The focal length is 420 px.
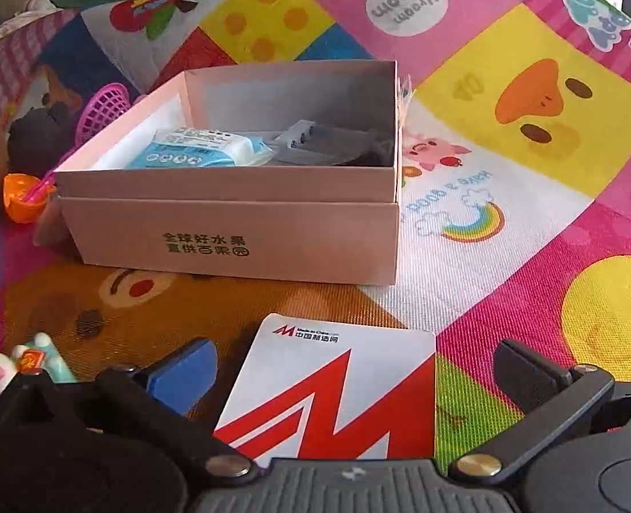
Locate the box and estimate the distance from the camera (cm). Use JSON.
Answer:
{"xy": [233, 243], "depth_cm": 21.8}

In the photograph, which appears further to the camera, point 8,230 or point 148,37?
point 148,37

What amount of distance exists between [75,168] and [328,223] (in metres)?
0.163

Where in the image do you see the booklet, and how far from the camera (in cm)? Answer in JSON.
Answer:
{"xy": [335, 397], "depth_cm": 14.5}

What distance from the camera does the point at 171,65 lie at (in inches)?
15.39

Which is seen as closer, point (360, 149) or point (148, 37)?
point (360, 149)

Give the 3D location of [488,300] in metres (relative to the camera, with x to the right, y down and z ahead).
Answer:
(0.088, 0.023, 0.205)

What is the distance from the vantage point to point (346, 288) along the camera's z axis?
22.2 centimetres

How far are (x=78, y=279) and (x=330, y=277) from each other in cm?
16.2

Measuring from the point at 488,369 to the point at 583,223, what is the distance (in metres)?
0.148

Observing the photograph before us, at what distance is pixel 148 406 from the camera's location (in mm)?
79

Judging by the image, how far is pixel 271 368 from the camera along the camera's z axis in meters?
0.167

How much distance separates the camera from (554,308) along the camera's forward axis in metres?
0.196

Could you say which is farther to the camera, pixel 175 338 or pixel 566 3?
pixel 566 3

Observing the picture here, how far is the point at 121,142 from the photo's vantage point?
0.900ft

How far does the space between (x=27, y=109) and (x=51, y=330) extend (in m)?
0.415

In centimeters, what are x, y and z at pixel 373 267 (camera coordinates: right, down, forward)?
(2.9, 0.5, 21.1)

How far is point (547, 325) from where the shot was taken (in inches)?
7.37

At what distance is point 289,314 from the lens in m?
0.211
